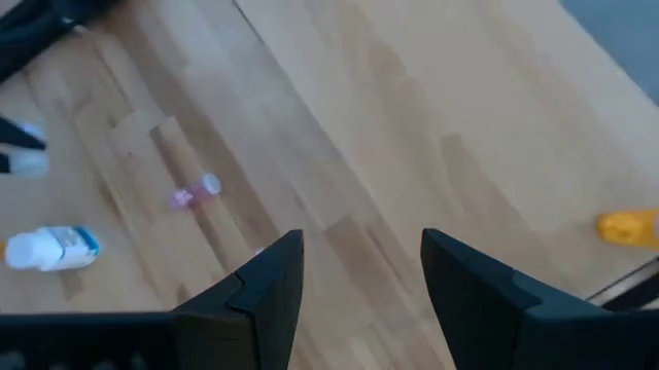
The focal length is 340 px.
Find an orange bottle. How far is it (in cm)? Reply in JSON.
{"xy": [628, 227], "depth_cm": 20.6}
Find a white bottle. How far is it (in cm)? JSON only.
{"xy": [54, 248], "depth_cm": 38.4}
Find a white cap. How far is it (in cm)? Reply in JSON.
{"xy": [211, 183], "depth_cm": 41.5}
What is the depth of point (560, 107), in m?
0.23
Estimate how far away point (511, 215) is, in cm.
23.1
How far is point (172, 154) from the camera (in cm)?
44.3
